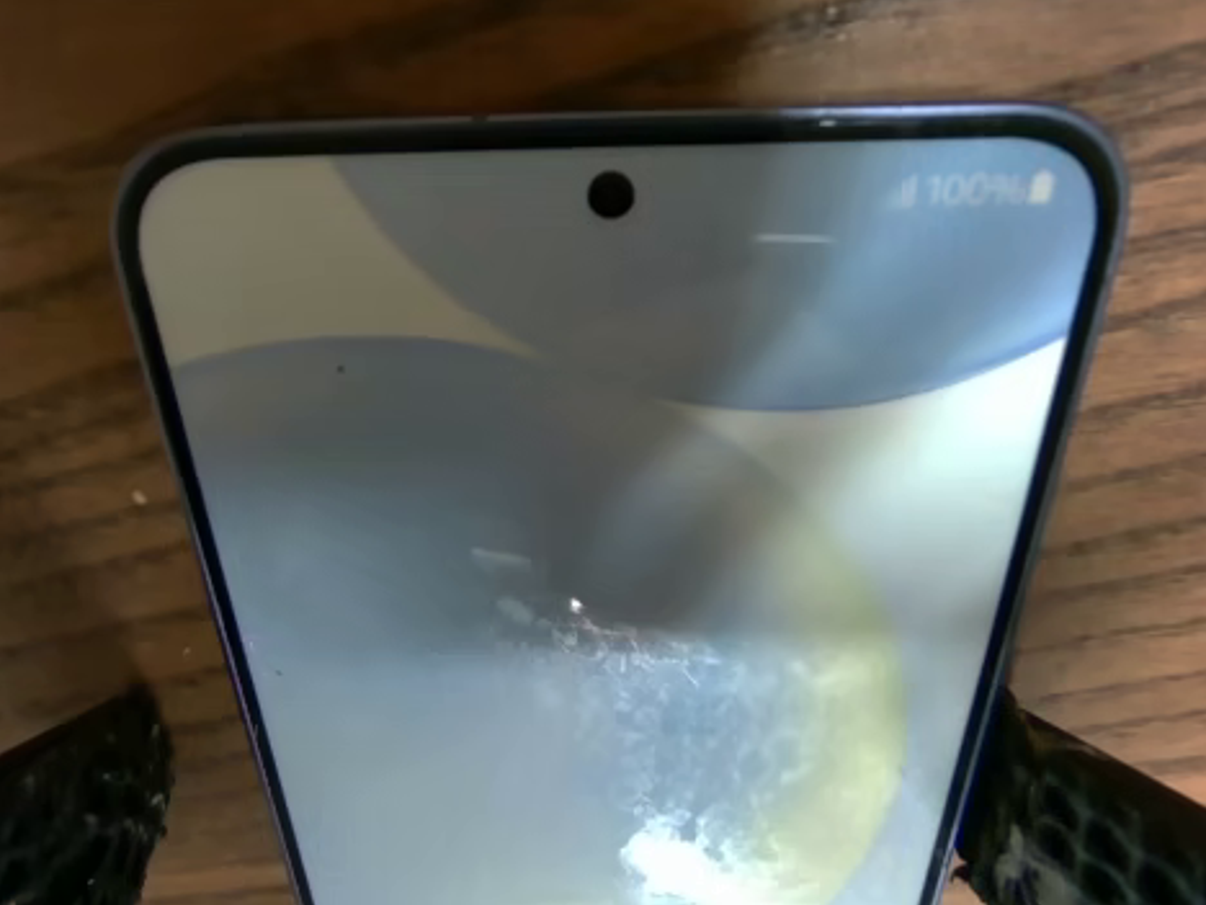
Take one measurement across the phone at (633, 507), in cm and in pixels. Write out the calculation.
Real size ≈ 7.6 cm
Edge pixels: (189, 507), (1042, 507)
Size in the image = 1042 − 189 = 853 px
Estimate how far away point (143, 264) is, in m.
0.065
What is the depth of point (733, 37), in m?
0.063
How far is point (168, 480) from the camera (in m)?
0.081
